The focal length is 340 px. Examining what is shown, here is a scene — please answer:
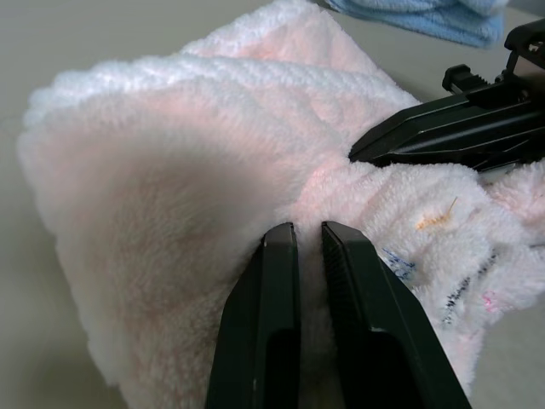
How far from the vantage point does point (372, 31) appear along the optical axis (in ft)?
0.870

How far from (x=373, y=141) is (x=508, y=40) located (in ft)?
0.240

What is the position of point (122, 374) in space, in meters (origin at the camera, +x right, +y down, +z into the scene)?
(-0.030, 0.033, 0.066)

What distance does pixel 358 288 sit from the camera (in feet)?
0.218

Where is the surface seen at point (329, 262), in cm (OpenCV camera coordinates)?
(1.4, 1.4, 8.3)

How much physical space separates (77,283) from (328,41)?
0.433 ft

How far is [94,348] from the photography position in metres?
0.068

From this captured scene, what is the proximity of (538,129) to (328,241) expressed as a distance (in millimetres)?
93

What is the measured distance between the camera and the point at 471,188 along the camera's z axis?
0.368 ft

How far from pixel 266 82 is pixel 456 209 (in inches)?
2.85

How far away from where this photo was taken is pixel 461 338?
0.081m

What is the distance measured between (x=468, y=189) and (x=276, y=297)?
0.274ft

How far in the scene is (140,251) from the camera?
0.074 m

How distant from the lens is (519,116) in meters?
0.117

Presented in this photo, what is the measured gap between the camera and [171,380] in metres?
0.066

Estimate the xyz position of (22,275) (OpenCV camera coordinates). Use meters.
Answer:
(-0.060, 0.017, 0.080)

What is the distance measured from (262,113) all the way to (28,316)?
3.13 inches

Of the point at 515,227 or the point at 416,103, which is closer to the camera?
the point at 515,227

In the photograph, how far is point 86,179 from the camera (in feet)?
0.248

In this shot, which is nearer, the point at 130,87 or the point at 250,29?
the point at 130,87

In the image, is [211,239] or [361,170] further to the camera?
[361,170]
